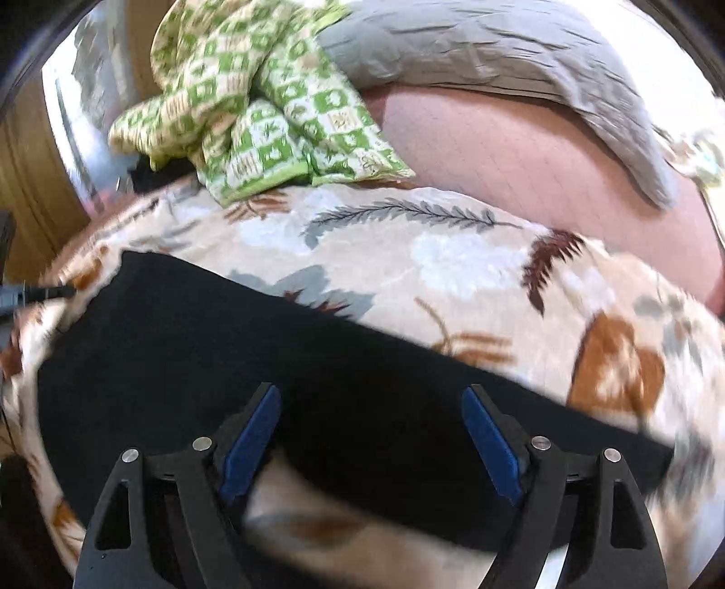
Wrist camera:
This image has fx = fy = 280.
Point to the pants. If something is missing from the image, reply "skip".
(226, 363)
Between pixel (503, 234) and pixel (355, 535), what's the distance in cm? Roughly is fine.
Roughly 31 cm.
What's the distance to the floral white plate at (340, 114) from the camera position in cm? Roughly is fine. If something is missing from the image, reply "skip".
skip
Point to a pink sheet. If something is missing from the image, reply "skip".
(543, 163)
